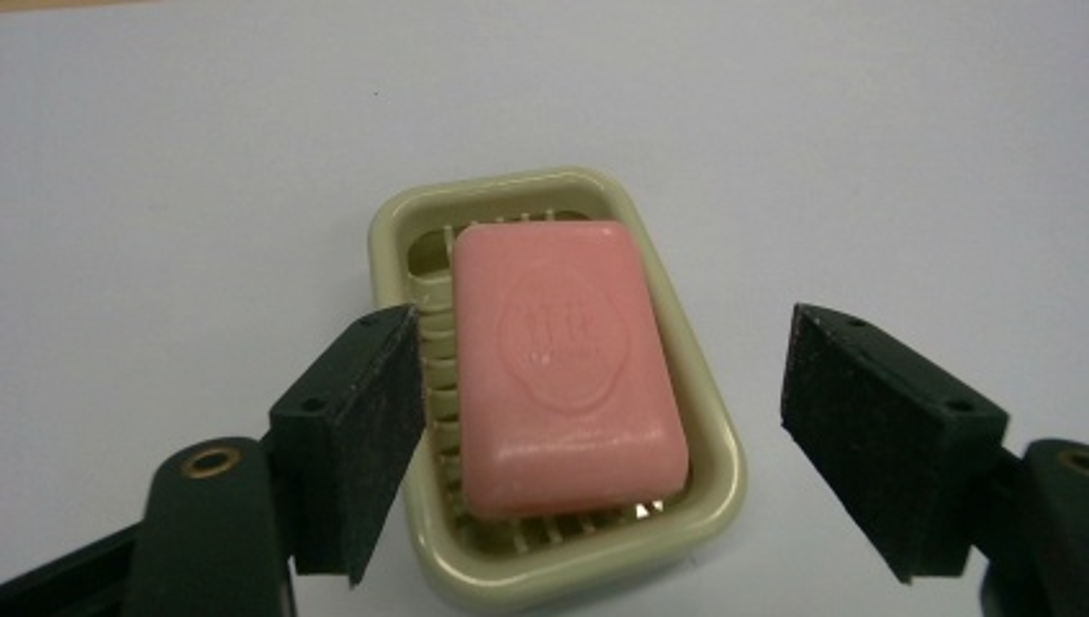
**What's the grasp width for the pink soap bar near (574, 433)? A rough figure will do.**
5 centimetres

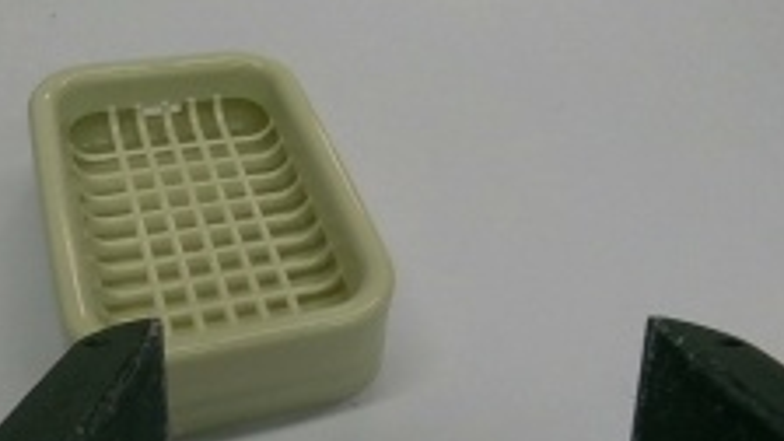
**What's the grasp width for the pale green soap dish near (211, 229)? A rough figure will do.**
8 centimetres

